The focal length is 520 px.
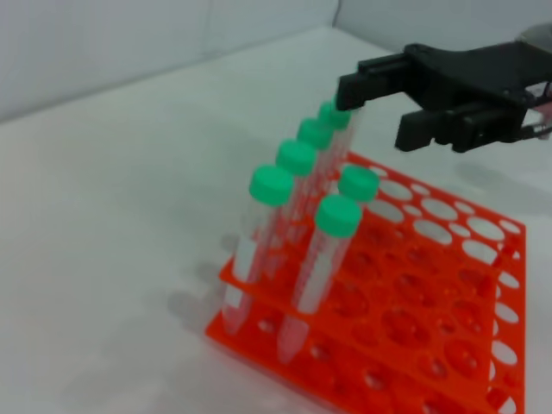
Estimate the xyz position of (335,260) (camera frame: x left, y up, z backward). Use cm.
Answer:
(-3.5, -2.7, -28.0)

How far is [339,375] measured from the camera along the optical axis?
31.7cm

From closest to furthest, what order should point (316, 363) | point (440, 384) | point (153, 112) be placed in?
point (440, 384)
point (316, 363)
point (153, 112)

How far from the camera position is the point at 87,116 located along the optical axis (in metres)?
0.493

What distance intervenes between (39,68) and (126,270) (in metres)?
0.203

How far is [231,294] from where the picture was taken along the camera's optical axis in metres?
0.312

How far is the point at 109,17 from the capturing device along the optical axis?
1.562 ft

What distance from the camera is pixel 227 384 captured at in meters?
0.301

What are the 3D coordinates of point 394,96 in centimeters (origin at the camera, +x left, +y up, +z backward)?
(-17.8, 16.3, -75.6)

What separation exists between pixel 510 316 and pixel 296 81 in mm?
423

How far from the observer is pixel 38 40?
0.423 metres

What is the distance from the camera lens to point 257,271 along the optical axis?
0.306 meters

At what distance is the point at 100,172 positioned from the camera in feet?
1.406

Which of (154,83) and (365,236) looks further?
(154,83)

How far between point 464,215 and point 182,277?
0.227 meters

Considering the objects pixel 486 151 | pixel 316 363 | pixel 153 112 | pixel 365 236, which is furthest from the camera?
pixel 486 151

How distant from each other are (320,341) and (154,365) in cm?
10.3

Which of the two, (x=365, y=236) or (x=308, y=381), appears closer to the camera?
(x=308, y=381)

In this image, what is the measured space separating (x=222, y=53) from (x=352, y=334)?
0.473 meters

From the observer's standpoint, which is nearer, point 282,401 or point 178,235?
point 282,401

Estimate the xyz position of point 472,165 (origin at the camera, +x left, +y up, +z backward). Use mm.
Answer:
(-241, 53, -631)

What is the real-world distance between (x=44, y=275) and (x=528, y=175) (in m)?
0.562

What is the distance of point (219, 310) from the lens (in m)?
0.339
